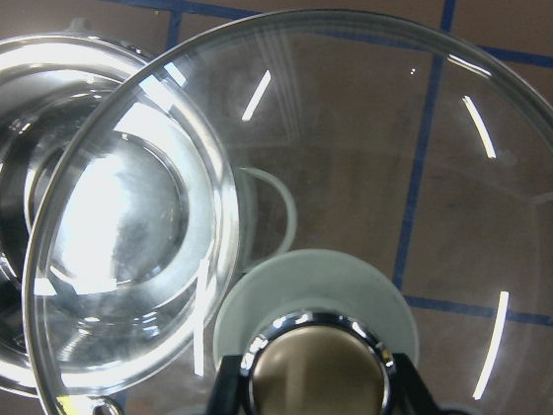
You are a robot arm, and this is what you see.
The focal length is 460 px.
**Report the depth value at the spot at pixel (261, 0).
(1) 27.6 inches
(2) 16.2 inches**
(2)

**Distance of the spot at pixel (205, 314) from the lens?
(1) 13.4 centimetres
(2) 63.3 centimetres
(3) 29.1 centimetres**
(3)

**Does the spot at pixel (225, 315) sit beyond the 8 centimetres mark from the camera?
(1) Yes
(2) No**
(1)

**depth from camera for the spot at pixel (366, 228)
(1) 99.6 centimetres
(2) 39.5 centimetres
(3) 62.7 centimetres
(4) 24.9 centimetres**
(2)

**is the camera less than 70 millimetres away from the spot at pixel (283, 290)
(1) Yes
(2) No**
(2)

